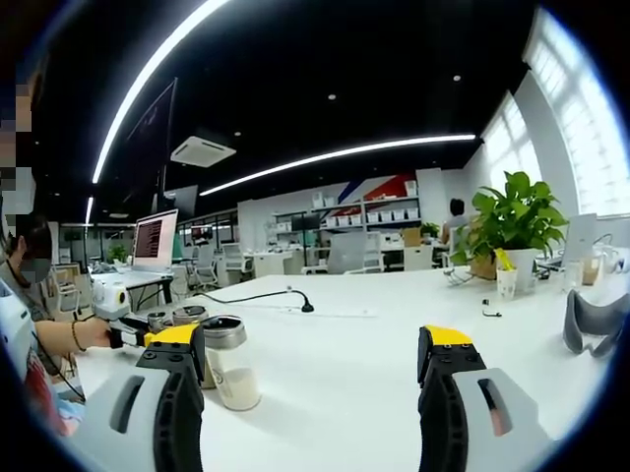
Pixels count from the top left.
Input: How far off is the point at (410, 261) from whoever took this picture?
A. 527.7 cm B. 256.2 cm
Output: B
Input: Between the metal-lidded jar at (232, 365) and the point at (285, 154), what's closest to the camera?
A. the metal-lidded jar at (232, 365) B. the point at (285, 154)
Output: A
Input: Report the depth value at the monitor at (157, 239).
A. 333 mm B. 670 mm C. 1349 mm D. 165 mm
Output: B
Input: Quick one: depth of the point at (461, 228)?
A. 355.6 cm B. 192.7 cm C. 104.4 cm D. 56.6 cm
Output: D
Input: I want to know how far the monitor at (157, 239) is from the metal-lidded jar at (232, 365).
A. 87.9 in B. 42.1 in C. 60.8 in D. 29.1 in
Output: D
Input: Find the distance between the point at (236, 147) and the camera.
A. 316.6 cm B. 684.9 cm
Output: A
